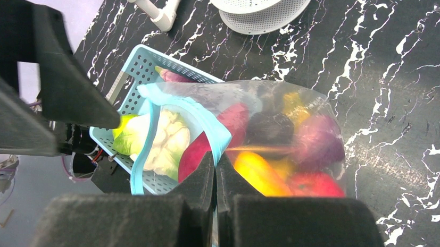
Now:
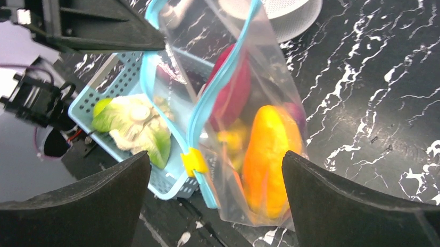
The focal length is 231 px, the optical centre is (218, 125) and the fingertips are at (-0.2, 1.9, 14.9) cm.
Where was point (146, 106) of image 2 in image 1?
[161, 129]
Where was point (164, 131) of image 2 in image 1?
[181, 150]
